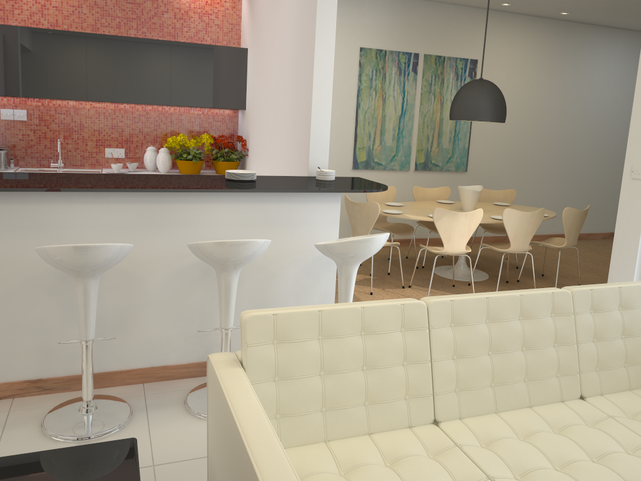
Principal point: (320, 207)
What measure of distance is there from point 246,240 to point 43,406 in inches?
58.8

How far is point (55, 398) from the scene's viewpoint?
10.3 ft

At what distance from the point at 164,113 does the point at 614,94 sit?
21.6 ft

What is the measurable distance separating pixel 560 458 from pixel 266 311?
4.08ft

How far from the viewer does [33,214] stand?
3015 millimetres

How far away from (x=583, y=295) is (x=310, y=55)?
253 cm

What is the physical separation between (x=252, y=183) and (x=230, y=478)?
213 cm

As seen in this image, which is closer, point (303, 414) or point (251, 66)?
point (303, 414)

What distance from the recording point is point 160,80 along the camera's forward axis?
18.8ft

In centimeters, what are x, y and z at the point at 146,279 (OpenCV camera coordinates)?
(-103, 42, 329)

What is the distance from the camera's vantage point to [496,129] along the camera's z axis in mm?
7720

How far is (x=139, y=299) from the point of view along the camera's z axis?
3.30 metres

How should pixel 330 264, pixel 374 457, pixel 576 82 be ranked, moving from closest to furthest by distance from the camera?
pixel 374 457
pixel 330 264
pixel 576 82

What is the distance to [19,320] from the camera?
308cm

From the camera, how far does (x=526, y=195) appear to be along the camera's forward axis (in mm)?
8111

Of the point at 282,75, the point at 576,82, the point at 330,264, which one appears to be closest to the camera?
the point at 330,264

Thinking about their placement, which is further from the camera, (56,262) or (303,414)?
(56,262)

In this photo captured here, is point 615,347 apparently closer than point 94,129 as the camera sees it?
Yes

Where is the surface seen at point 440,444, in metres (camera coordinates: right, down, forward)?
(0.46, 0.91, 2.13)

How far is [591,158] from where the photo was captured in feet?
27.7

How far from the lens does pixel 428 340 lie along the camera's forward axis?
2.30 meters

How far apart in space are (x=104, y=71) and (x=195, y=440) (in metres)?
4.01

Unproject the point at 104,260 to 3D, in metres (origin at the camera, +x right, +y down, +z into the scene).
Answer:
(-1.05, 0.25, 2.68)
